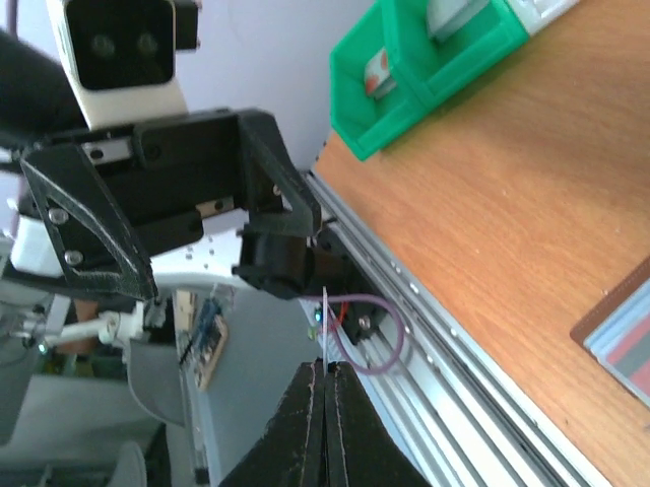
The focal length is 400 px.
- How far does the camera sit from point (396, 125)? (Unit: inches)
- About 19.2in from the camera.
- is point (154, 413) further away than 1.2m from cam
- No
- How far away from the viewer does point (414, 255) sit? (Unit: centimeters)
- 45.6cm or so.
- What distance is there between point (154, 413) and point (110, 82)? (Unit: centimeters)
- Roughly 89.8cm in a straight line.
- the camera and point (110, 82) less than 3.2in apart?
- No
